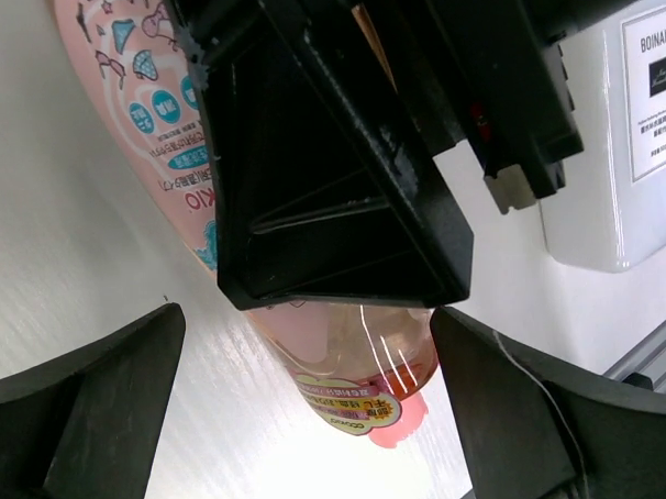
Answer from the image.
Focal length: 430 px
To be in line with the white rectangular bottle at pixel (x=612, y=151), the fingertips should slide 142 millimeters to the right.
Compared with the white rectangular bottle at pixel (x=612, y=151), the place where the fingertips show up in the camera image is lower.
